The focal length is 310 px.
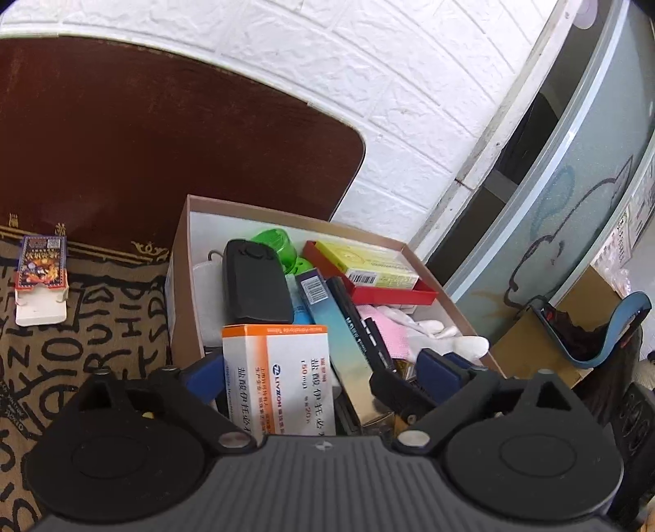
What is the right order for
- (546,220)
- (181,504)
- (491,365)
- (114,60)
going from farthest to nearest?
(546,220) > (491,365) > (114,60) > (181,504)

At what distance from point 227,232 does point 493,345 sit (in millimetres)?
1090

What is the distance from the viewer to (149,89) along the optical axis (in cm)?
20.4

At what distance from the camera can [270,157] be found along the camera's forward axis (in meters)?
0.29

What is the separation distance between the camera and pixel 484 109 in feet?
1.24

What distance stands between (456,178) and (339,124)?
0.853 feet

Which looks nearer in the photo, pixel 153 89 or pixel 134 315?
pixel 153 89

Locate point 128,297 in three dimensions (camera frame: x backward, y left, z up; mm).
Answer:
(-266, 199, -21)

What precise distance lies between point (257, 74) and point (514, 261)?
0.71 metres

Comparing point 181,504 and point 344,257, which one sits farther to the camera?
point 344,257

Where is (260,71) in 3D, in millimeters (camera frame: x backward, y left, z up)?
(-263, 65, 218)

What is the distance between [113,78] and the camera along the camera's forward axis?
0.18 m

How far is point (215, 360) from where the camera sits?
0.12 metres

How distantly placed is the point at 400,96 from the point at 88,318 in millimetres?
434

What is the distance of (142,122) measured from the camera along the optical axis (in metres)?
0.22

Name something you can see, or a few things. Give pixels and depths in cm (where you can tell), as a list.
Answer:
- patterned cloth [102,327]: 22.6 cm
- small card pack [41,278]

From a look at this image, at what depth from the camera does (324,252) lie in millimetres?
328

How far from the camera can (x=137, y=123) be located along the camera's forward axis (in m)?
0.22
